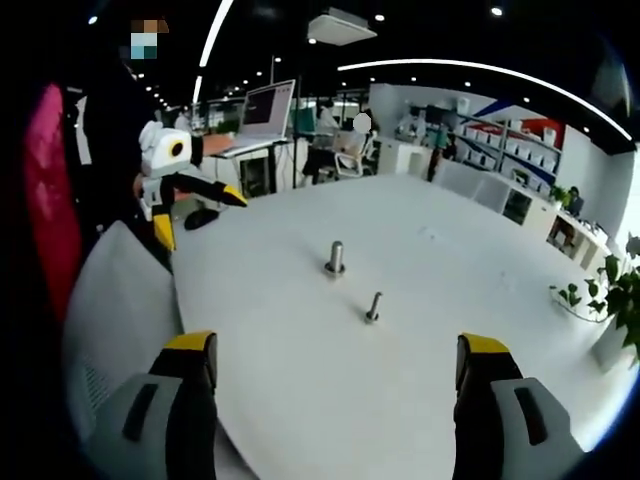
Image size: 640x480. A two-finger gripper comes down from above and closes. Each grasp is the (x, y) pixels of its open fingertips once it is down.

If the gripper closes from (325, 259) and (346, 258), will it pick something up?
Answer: Yes

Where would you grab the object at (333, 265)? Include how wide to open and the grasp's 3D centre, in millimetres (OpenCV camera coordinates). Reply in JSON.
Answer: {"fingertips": [[324, 258], [347, 258]], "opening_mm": 42, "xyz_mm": [13, 25, 367]}

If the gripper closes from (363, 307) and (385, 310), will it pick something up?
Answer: Yes

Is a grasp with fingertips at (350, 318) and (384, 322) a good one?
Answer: No

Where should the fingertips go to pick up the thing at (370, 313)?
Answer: [[359, 302], [389, 314]]

